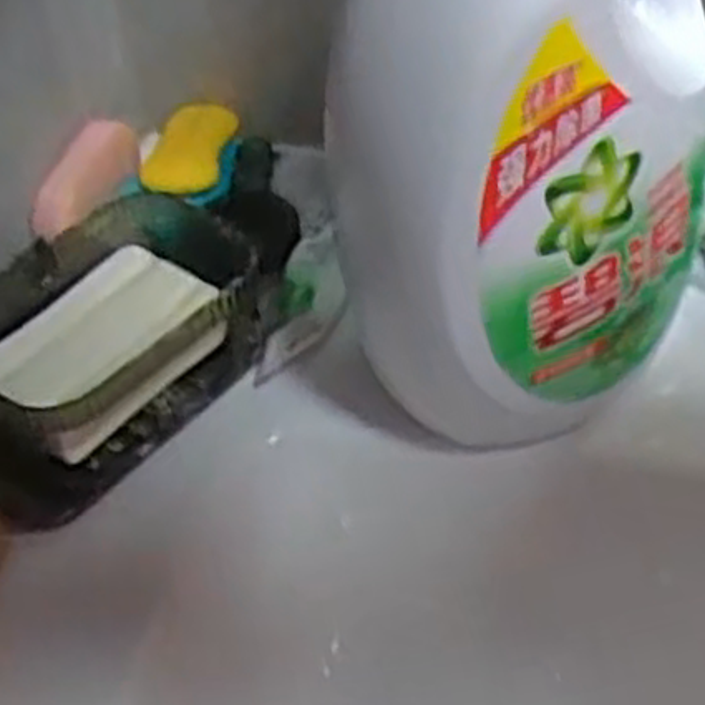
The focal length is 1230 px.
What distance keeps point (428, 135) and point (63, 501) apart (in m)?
0.23

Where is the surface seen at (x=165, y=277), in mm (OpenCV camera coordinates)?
(-87, -35, 588)

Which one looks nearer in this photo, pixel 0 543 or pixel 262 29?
pixel 0 543

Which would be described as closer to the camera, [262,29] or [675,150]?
[675,150]

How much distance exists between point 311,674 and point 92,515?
0.382ft

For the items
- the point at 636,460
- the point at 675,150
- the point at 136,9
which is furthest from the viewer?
the point at 136,9

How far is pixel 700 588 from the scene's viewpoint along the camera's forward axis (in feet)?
1.76

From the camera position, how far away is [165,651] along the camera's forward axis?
0.51 metres

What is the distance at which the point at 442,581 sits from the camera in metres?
0.54

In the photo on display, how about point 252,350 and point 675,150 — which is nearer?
point 675,150

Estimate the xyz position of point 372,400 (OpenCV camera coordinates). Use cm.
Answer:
(0.9, 2.3, 57.2)

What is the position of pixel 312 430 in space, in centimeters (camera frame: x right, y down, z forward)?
(-1.8, 3.6, 56.7)

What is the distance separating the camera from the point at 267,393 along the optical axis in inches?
22.58

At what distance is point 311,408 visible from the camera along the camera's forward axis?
570 mm

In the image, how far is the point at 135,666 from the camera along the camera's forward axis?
0.50 metres

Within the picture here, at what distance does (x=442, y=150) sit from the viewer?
0.56 meters

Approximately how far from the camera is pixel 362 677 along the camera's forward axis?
1.753 feet

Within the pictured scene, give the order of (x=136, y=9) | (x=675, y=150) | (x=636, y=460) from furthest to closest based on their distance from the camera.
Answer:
(x=136, y=9), (x=636, y=460), (x=675, y=150)

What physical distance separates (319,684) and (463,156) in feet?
0.80

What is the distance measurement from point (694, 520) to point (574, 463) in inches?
2.33

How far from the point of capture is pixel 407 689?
0.54 meters

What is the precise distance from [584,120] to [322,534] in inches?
8.75

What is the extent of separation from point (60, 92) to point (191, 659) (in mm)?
362
